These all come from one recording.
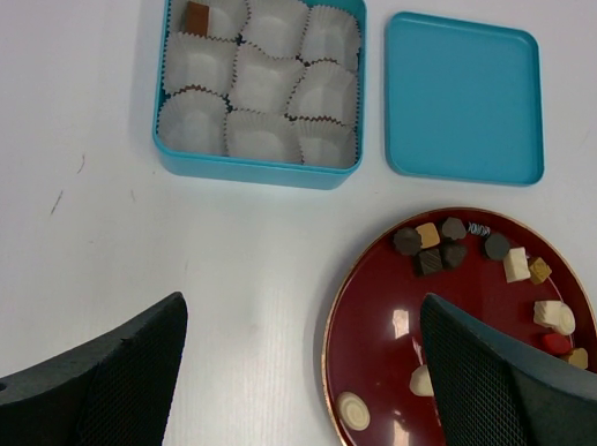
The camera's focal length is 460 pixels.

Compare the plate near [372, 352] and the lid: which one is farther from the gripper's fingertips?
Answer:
lid
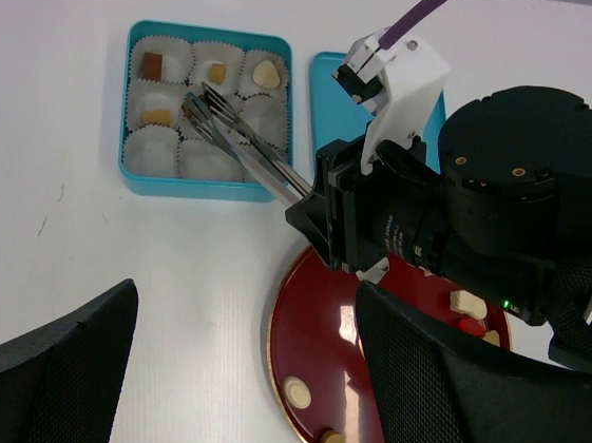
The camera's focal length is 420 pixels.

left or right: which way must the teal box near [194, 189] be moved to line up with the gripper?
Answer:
right
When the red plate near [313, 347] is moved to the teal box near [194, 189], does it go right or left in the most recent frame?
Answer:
left
